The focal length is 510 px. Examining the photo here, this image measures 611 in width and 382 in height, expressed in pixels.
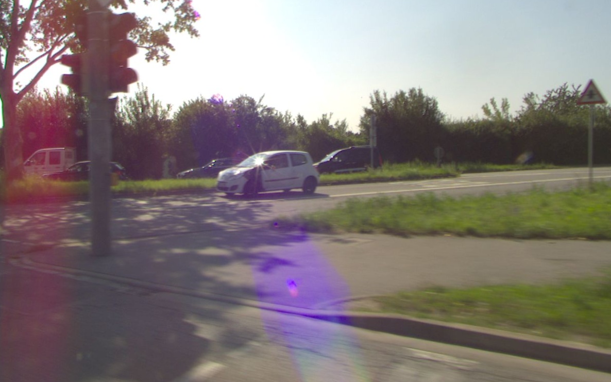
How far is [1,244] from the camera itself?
8.14 meters

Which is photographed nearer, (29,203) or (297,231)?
(297,231)

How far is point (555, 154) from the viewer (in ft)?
149

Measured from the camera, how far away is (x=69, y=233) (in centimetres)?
939

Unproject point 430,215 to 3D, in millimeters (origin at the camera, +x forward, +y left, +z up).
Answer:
(10859, -2551, -463)

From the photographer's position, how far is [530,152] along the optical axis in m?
45.5

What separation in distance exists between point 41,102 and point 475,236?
3143 centimetres

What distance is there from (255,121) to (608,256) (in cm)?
3024

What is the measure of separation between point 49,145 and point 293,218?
28.1 m

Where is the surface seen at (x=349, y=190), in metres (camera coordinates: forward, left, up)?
(19.18, -1.59, 0.03)

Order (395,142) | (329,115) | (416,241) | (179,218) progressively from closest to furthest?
1. (416,241)
2. (179,218)
3. (395,142)
4. (329,115)

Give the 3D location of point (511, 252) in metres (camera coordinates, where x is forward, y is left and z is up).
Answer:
(8.24, -3.12, -0.88)

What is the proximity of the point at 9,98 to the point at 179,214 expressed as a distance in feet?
38.8

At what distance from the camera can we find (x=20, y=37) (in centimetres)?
1865

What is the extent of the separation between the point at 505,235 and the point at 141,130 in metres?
28.6

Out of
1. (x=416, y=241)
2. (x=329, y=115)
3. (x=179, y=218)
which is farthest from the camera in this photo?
(x=329, y=115)

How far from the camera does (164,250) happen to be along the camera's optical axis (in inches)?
313

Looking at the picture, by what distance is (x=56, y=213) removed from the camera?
12.2m

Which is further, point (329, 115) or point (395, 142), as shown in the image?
point (329, 115)

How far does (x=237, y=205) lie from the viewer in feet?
46.1

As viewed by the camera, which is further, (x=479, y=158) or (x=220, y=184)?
(x=479, y=158)

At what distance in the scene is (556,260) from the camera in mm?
7614

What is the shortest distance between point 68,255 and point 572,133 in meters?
45.9
